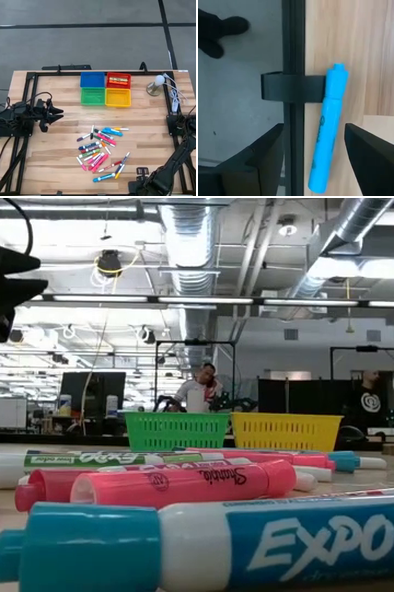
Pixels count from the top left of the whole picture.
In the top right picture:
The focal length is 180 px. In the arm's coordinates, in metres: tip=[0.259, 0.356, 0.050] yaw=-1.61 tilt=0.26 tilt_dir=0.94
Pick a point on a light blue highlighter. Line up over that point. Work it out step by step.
Light blue highlighter: at (327, 128)
Spot straight below the gripper: (320, 110)
Offset right in the image: about 0.007 m
Offset up in the image: about -0.016 m
Image right, in the arm's axes = (cos(yaw), sin(yaw)) = (cos(-1.61), sin(-1.61)) = (-0.039, -0.999)
Image up, in the arm's axes = (-sin(yaw), cos(yaw)) = (0.999, -0.039)
Move = offset right * image right + offset up * image up = 0.007 * (-0.039, -0.999) + (-0.016) * (0.999, -0.039) = (-0.016, -0.006) m
New position = tip + move = (0.259, 0.356) + (-0.016, -0.006) = (0.243, 0.350) m
Length of the move = sqrt((-0.016)^2 + (-0.006)^2) = 0.017 m
Lined up to begin with (within 0.02 m)? 0.017 < 0.02, so yes
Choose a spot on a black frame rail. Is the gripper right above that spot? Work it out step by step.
Black frame rail: at (293, 54)
Spot straight below the gripper: (320, 110)
Offset right in the image: about -0.027 m
Offset up in the image: about 0.046 m
Image right, in the arm's axes = (cos(yaw), sin(yaw)) = (cos(-1.61), sin(-1.61)) = (-0.039, -0.999)
Image up, in the arm's axes = (-sin(yaw), cos(yaw)) = (0.999, -0.039)
Move = offset right * image right + offset up * image up = -0.027 * (-0.039, -0.999) + 0.046 * (0.999, -0.039) = (0.047, 0.025) m
New position = tip + move = (0.259, 0.356) + (0.047, 0.025) = (0.306, 0.381) m
Length of the move = sqrt(0.047^2 + 0.025^2) = 0.053 m
Lined up (within 0.02 m)? 0.053 >= 0.02, so no
